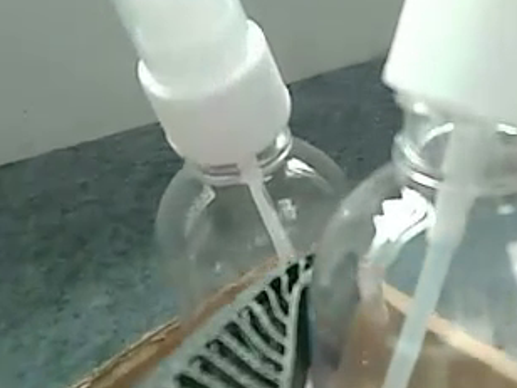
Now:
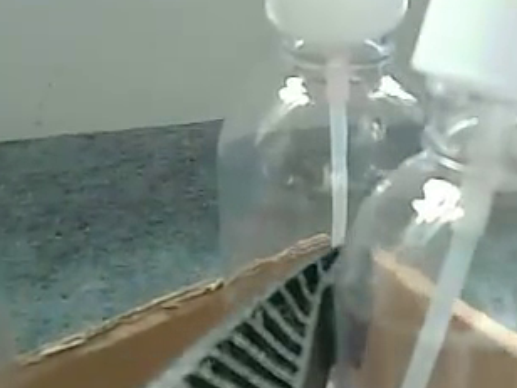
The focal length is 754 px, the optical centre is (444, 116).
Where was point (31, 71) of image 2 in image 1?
[8, 100]
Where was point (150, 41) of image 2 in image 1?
[112, 53]
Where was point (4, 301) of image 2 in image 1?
[25, 329]
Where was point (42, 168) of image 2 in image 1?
[38, 191]
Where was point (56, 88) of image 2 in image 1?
[35, 111]
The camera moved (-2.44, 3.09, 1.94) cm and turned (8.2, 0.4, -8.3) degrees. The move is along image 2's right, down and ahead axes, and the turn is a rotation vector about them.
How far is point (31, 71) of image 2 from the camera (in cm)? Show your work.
Match in image 1: (8, 100)
Lens distortion: small
With the camera's turn undone = (8, 100) rotated by (-8.2, -0.4, 8.3) degrees = (0, 144)
Shift in y = 144 - 71 = 73 px
Pixels from centre = 144 - 116 = 28 px
Depth = (focal length · move down - pixels from centre · move ahead) / shift = (754 · 3.09 - 28 · 1.94) / 73 = (2329.86 - 54.32) / 73 = 2275.54 / 73 = 31.2 cm
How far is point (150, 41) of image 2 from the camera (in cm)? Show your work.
Match in image 1: (112, 53)
Lens distortion: small
With the camera's turn undone = (112, 53) rotated by (-8.2, -0.4, 8.3) degrees = (113, 113)
Shift in y = 113 - 41 = 72 px
Pixels from centre = 113 - 116 = -3 px
Depth = (focal length · move down - pixels from centre · move ahead) / shift = (754 · 3.09 - (-3) · 1.94) / 72 = (2329.86 - (-5.82)) / 72 = 2335.68 / 72 = 32.4 cm
